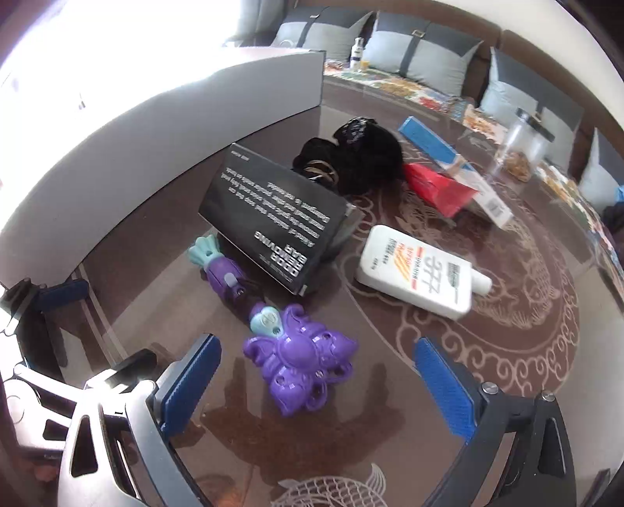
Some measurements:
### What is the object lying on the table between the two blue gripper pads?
It is a purple plastic toy with a flower-like or octopus-like head and a teal and purple handle.

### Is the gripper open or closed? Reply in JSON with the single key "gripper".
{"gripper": "open"}

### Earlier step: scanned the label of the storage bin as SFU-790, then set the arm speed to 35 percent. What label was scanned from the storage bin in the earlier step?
The storage bin's label was scanned as SFU-790.

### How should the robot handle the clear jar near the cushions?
Grip it gently around its sides and keep it upright so that its contents don't spill.

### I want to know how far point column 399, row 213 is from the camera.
205 mm

